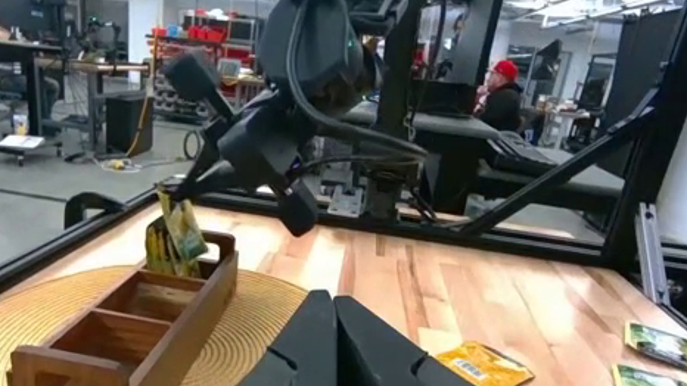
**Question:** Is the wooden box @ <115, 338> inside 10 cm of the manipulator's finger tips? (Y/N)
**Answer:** N

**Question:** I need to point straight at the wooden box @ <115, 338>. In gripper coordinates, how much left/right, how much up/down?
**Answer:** left: 14.5 cm, then down: 14.2 cm

